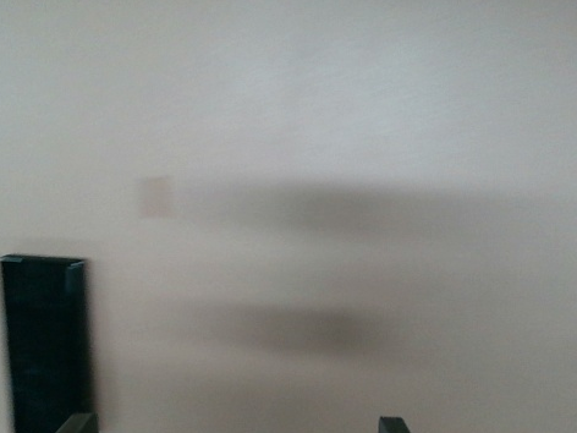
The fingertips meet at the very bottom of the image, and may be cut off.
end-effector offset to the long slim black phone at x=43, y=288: 163 millimetres left, 14 millimetres up and 199 millimetres forward
